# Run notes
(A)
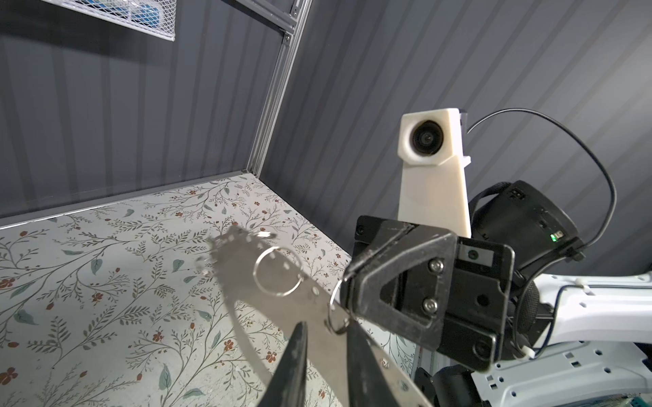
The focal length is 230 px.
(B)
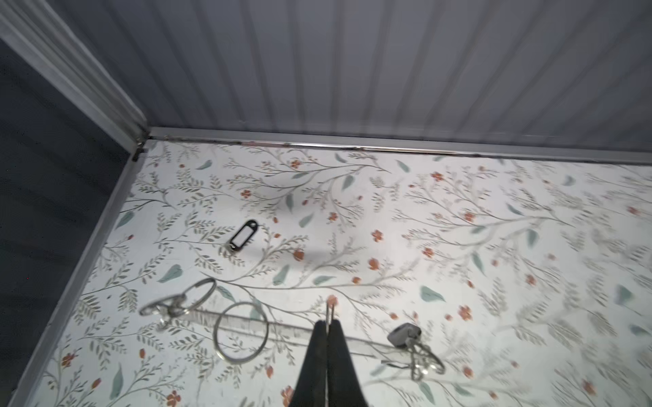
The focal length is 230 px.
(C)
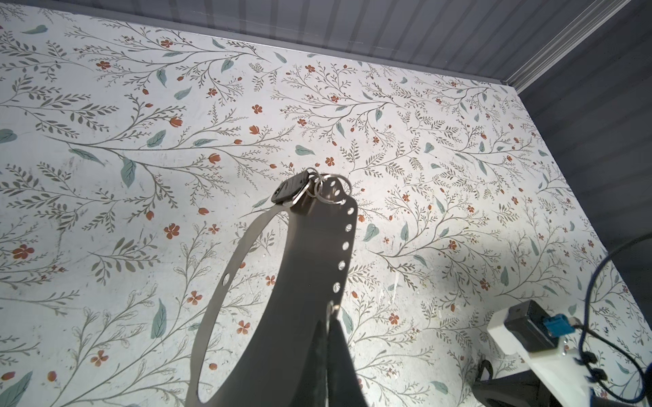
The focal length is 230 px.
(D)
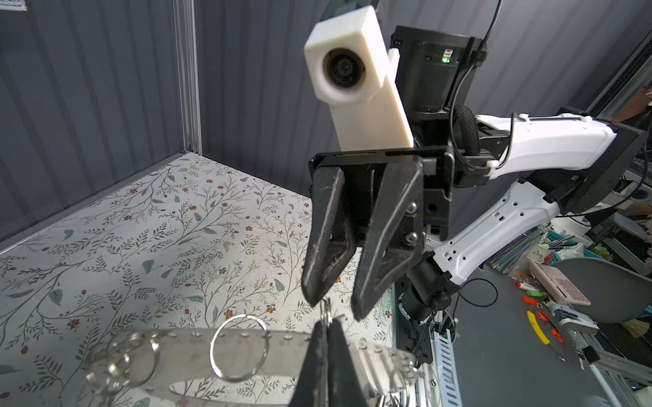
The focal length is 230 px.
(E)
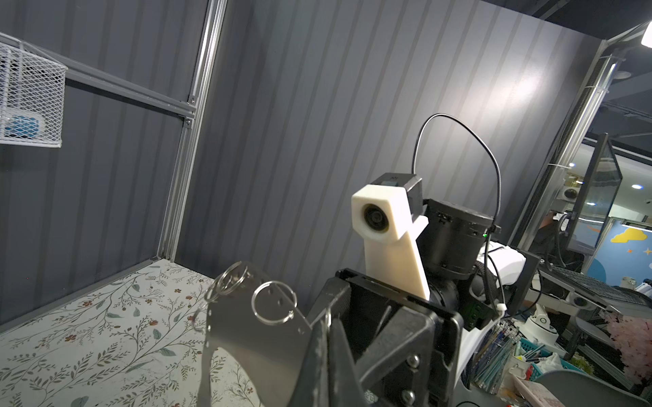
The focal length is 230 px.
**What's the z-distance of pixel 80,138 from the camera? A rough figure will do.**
Depth: 0.46 m.

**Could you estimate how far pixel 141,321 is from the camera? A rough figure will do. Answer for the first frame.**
Somewhere near 0.36 m.

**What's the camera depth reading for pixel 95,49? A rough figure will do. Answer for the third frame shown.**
Depth: 0.33 m.

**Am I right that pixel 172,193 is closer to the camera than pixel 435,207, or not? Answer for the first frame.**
no

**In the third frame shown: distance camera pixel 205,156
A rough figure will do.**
The camera is 0.32 m from pixel 205,156.

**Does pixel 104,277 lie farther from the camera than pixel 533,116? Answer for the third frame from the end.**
no

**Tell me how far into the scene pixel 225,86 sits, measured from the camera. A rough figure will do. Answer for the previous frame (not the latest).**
Around 0.69 m.

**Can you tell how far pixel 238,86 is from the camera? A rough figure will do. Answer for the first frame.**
Its depth is about 0.64 m.

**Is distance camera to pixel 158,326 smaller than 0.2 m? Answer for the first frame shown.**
no

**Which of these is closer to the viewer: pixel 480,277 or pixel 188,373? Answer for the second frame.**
It looks like pixel 188,373 is nearer.

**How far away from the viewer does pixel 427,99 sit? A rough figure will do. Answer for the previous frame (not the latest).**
About 0.19 m from the camera.

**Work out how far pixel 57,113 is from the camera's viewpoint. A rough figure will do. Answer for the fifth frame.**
It's roughly 0.32 m from the lens.

